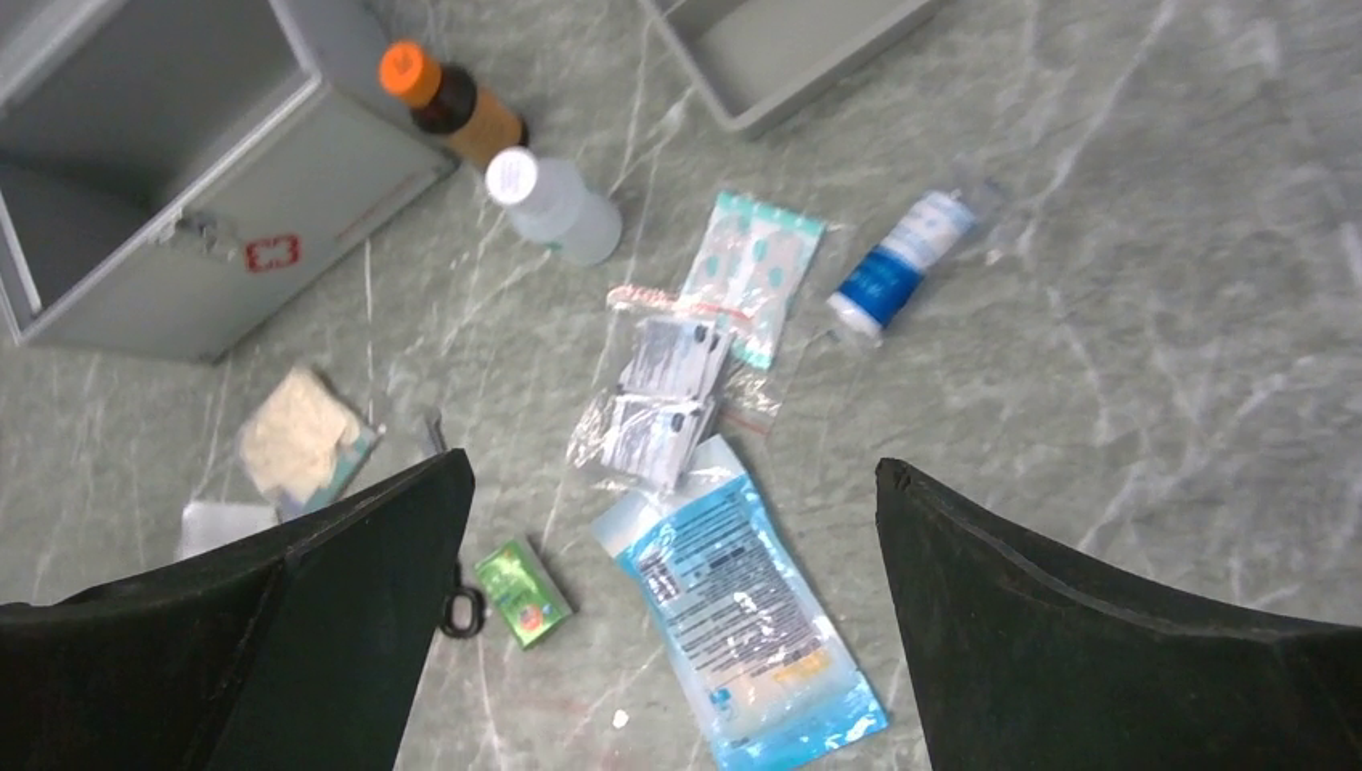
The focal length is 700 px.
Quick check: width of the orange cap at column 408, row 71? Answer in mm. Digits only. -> 34
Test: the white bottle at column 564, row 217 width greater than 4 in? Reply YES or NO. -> NO
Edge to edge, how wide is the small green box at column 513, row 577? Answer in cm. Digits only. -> 3.7
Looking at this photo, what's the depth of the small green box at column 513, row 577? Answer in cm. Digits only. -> 41.3
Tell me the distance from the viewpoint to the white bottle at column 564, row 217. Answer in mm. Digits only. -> 368
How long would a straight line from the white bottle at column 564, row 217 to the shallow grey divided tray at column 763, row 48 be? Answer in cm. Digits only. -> 16.5
